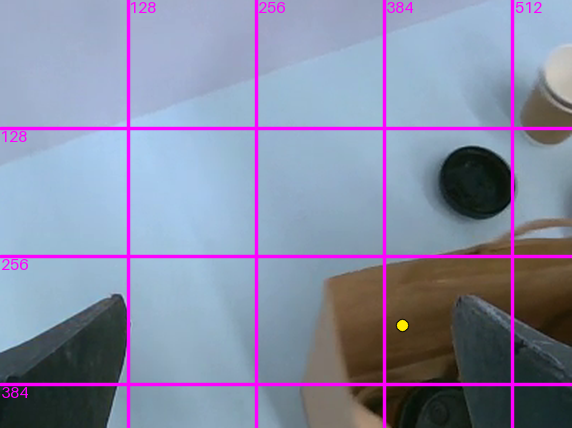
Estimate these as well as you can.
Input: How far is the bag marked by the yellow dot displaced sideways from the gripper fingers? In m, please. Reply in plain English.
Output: Something like 0.080 m right.
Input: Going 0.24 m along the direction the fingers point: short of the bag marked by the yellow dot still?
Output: no
